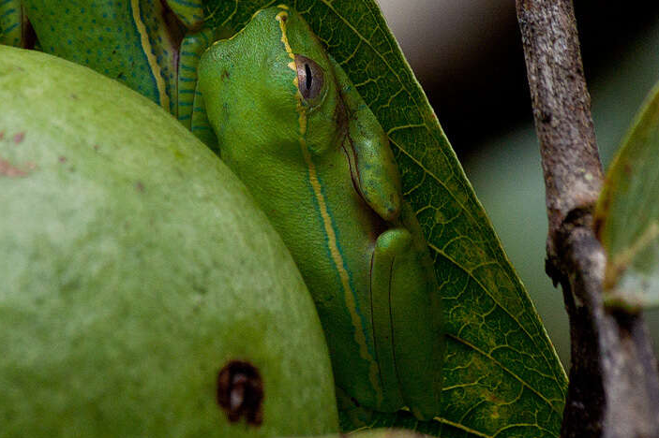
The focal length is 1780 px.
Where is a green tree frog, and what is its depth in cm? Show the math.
Location: (333, 208)
Edge pixels: (249, 21), (429, 416)
Apparent span = sqrt((429 - 249)^2 + (416 - 21)^2) = 434 px
Physical span: about 3.1 cm
Distance from the camera = focal length * physical span / apparent span = 1780 * 3.1 / 434 = 12.7 cm
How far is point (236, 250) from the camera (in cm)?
9.9
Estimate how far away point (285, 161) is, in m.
0.129
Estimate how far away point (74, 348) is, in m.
0.092
